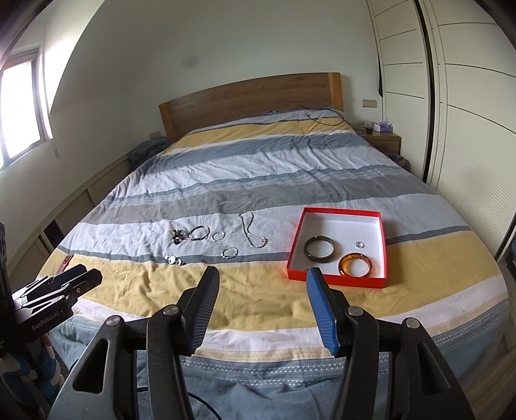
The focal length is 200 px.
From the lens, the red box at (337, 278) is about fourteen inches away.
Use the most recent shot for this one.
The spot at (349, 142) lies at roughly forty-four inches from the camera.
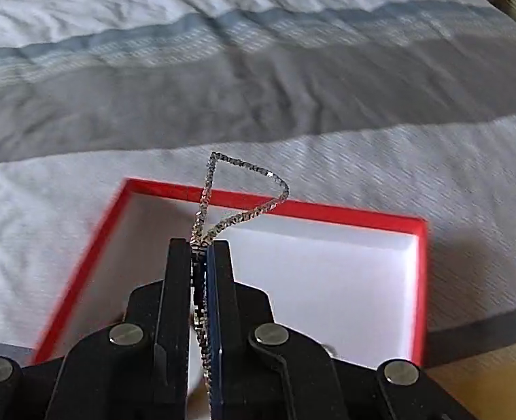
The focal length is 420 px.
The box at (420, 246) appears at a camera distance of ten inches.
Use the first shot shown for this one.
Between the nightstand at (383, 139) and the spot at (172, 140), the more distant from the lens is the spot at (172, 140).
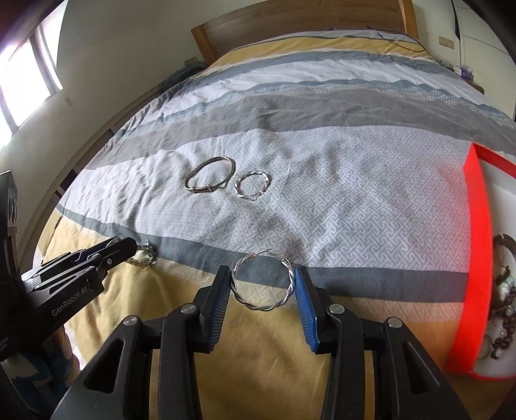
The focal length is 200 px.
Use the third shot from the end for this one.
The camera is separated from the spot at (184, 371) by ten inches.
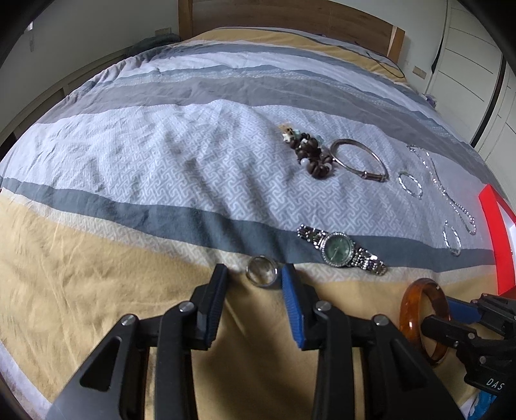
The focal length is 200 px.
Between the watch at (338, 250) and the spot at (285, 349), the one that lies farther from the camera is the watch at (338, 250).
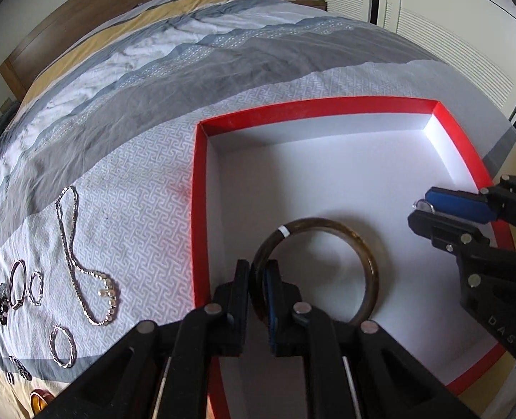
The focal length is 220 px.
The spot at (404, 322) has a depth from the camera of four inches.
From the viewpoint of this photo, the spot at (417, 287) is four inches away.
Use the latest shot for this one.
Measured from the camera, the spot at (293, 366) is four inches away.
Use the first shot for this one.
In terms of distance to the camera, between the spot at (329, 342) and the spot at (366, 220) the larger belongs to the spot at (366, 220).
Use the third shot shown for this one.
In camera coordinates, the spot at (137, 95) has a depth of forty-nine inches.
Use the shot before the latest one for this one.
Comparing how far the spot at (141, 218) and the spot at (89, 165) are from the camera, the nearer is the spot at (141, 218).
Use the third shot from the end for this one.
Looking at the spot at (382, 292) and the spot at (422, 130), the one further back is the spot at (422, 130).
